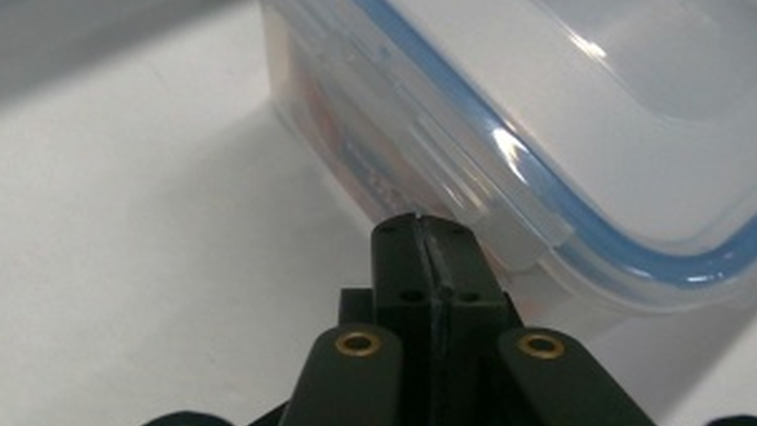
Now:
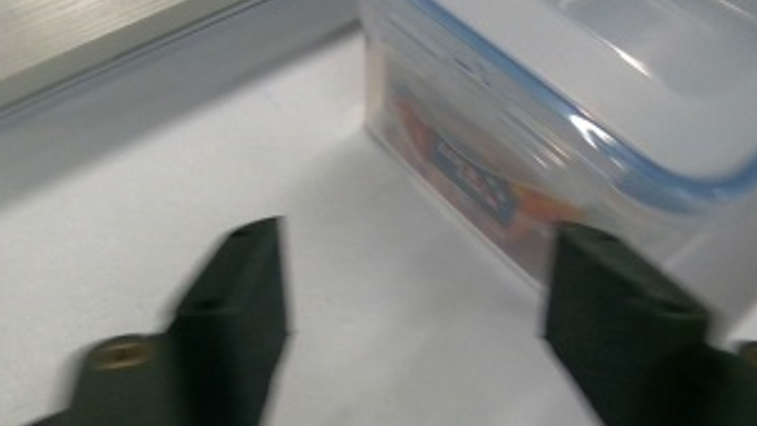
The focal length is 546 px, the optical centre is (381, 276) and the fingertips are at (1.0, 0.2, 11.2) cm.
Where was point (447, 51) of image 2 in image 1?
[343, 24]
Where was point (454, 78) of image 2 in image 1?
[353, 64]
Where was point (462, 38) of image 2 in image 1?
[364, 7]
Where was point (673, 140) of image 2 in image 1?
[637, 183]
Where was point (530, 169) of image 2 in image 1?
[444, 204]
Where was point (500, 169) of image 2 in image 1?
[413, 190]
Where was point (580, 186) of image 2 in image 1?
[506, 241]
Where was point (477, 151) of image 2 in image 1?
[387, 162]
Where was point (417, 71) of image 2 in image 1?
[306, 47]
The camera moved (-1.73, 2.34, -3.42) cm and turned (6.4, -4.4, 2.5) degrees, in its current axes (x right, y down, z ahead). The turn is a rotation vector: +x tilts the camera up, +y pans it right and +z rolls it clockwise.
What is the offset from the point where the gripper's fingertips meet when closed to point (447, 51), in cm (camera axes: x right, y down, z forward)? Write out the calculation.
Same point in image 1: (343, 24)
Lens distortion: small
Without the rotation = (343, 24) rotated by (-6.4, 4.4, -2.5) degrees = (377, 96)
Disparity in x = 377 - 447 = -70 px
Pixels from centre = 377 - 381 = -4 px
Depth = (focal length * move right - pixels from centre * move ahead) / disparity = (546 * (-1.73) - (-4) * (-3.42)) / (-70) = (-944.58 - 13.68) / (-70) = -958.26 / (-70) = 13.7 cm
Right of the camera = (x - centre x) * depth / focal length = (447 - 381) * 13.7 / 546 = 1.7 cm
Down from the camera = (y - centre y) * depth / focal length = (51 - 276) * 13.7 / 546 = -5.6 cm
Offset = (right, down, depth) - fingertips = (1.7, -5.6, 13.7) - (1.0, 0.2, 11.2) = (0.7, -5.8, 2.5) cm
Between the fingers? no
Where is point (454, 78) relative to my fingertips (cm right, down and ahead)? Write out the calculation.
Same point in image 1: (353, 64)
Lens distortion: small
Without the rotation = (353, 64) rotated by (-6.4, 4.4, -2.5) degrees = (388, 132)
Disparity in x = 388 - 454 = -66 px
Pixels from centre = 388 - 381 = 7 px
Depth = (focal length * move right - pixels from centre * move ahead) / disparity = (546 * (-1.73) - 7 * (-3.42)) / (-66) = (-944.58 - (-23.94)) / (-66) = -920.64 / (-66) = 13.9 cm
Right of the camera = (x - centre x) * depth / focal length = (454 - 381) * 13.9 / 546 = 1.9 cm
Down from the camera = (y - centre y) * depth / focal length = (78 - 276) * 13.9 / 546 = -5.0 cm
Offset = (right, down, depth) - fingertips = (1.9, -5.0, 13.9) - (1.0, 0.2, 11.2) = (0.9, -5.2, 2.7) cm
Between the fingers? no
